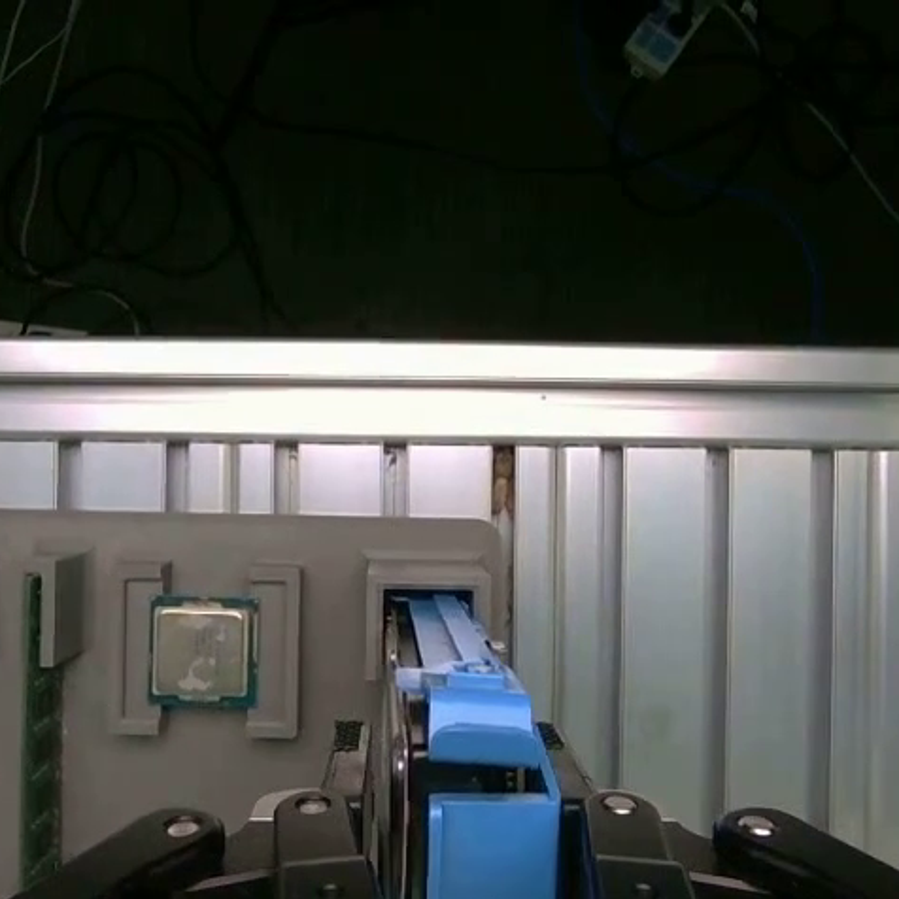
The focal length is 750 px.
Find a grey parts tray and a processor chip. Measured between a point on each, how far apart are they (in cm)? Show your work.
Grey parts tray: at (25, 595), depth ≈ 23.9 cm
Processor chip: at (203, 637), depth ≈ 25.2 cm
Gap in the image plane ≈ 5.6 cm
Depth gap = 25.2 − 23.9 = 1.3 cm
Distance = √(gap in the image plane² + depth gap²) = √(5.6² + 1.3²) = 5.7 cm
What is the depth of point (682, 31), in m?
1.095
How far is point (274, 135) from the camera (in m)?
1.102
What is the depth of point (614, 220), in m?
1.111
